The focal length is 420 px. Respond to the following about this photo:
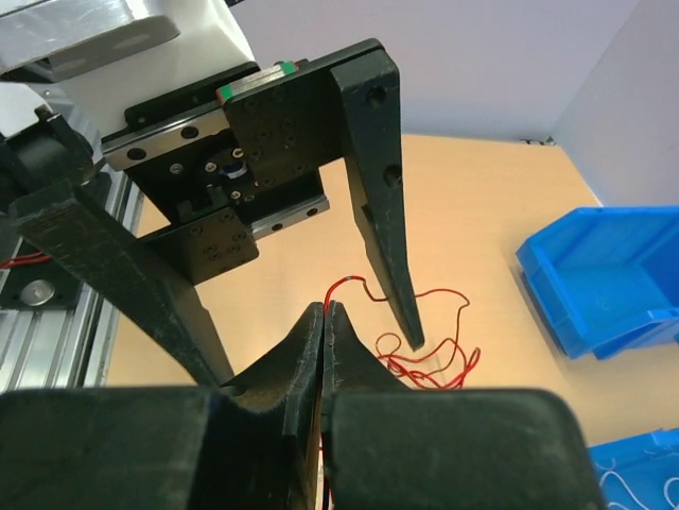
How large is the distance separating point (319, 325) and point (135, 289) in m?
0.079

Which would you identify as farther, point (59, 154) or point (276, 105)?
point (59, 154)

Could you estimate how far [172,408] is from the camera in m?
0.033

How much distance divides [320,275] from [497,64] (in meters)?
0.478

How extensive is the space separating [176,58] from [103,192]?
0.449 meters

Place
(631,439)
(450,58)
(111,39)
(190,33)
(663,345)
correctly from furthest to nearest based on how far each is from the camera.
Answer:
(450,58) > (663,345) > (631,439) > (190,33) > (111,39)

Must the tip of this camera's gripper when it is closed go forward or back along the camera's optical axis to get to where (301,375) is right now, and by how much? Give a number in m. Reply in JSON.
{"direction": "back", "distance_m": 0.066}

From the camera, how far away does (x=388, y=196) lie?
17.1 centimetres

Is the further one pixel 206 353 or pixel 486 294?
pixel 486 294

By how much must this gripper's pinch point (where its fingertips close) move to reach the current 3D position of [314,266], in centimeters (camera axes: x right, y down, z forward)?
(-2.8, -0.9, 36.3)

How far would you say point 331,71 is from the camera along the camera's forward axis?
147 mm

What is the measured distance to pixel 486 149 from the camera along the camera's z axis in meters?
0.731

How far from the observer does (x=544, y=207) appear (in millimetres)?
660

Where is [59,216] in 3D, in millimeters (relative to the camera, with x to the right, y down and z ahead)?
(-90, -13, 132)

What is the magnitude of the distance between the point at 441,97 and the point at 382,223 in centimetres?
63.2

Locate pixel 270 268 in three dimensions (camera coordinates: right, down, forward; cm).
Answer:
(-8.5, 1.2, 49.8)

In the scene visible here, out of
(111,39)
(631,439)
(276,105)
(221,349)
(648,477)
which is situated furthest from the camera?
(648,477)

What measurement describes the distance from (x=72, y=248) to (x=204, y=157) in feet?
0.201

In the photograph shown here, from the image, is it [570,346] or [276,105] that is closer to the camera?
[276,105]

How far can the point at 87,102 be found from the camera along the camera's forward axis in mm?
135

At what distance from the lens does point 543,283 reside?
1.660 ft

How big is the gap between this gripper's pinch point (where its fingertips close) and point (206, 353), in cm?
5.8

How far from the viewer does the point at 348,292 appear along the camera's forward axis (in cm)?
49.6

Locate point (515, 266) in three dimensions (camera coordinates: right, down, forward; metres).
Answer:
(0.237, 0.011, 0.571)

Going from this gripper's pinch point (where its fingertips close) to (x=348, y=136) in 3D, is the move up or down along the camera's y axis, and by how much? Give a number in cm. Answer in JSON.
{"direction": "up", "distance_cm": 6.5}

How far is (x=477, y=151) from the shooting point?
72.2cm

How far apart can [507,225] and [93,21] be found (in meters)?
0.604
